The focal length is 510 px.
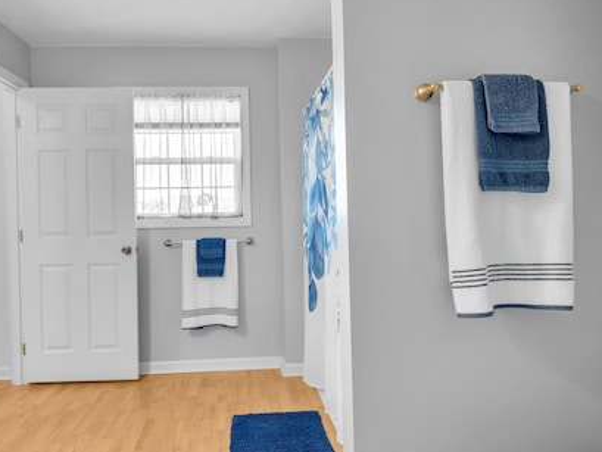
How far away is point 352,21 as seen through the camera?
1.46 meters

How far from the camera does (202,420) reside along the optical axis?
2723mm

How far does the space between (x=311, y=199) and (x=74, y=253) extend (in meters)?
1.68

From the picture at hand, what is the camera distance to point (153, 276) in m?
3.55

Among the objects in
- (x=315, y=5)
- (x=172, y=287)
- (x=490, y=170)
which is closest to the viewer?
(x=490, y=170)

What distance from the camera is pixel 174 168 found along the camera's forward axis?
3.57 meters

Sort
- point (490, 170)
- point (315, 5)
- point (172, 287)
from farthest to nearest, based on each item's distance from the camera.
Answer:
point (172, 287) → point (315, 5) → point (490, 170)

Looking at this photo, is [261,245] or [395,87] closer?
[395,87]

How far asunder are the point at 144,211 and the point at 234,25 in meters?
1.40

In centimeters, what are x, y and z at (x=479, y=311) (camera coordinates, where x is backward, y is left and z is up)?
(-140, -47, -23)

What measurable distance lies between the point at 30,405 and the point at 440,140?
2804mm

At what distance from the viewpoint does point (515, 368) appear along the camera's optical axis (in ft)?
5.10

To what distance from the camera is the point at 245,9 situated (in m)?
3.08

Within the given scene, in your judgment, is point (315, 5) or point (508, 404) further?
point (315, 5)

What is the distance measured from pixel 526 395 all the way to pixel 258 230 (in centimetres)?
238

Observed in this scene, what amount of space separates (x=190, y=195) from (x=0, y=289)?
1.48m

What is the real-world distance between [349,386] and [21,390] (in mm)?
2666

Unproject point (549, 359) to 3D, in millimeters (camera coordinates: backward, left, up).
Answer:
(-1566, -729, -395)

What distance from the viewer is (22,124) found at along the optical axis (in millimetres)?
3267

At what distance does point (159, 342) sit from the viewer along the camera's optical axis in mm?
3554

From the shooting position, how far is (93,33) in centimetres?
333

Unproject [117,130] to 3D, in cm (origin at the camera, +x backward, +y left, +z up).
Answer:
(-334, 124, 64)

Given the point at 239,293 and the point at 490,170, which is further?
the point at 239,293
